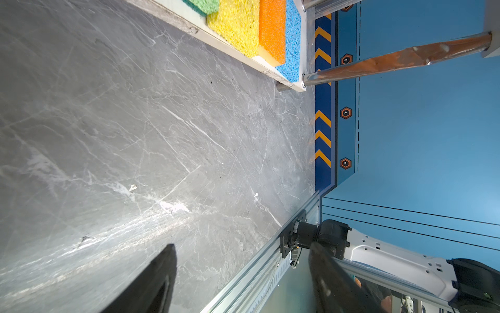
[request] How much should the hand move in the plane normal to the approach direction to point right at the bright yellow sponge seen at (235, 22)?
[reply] left by 0.6 cm; up by 12.0 cm
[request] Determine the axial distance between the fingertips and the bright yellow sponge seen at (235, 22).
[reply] roughly 16.1 cm
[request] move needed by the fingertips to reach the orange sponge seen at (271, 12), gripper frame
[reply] right by 4.2 cm; up by 14.2 cm; forward by 23.3 cm
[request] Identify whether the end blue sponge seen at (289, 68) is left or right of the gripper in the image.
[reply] right
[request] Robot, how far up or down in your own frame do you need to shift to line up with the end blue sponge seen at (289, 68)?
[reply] up by 7.4 cm
